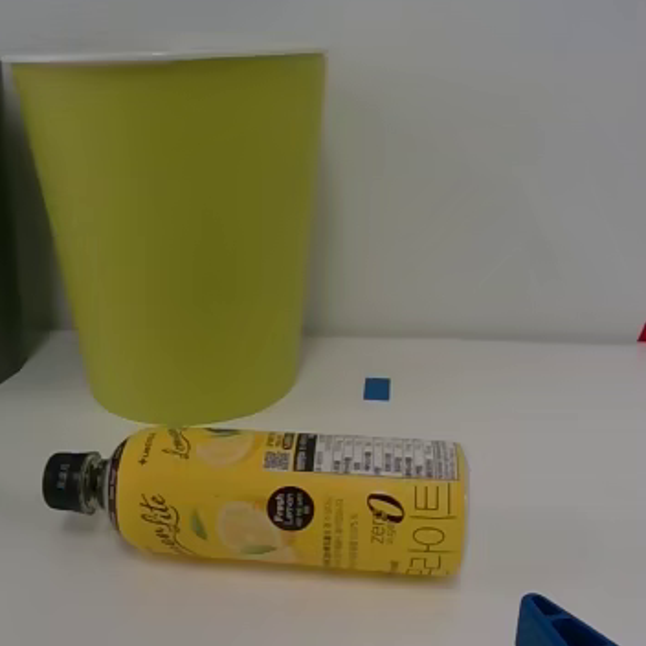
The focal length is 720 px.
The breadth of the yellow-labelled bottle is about 6 cm.
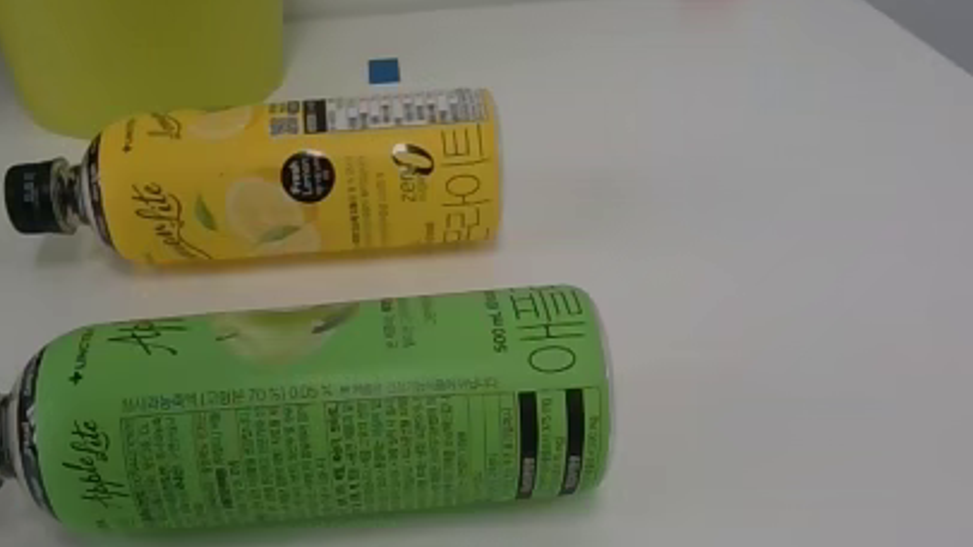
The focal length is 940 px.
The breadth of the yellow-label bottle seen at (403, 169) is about 6 cm.
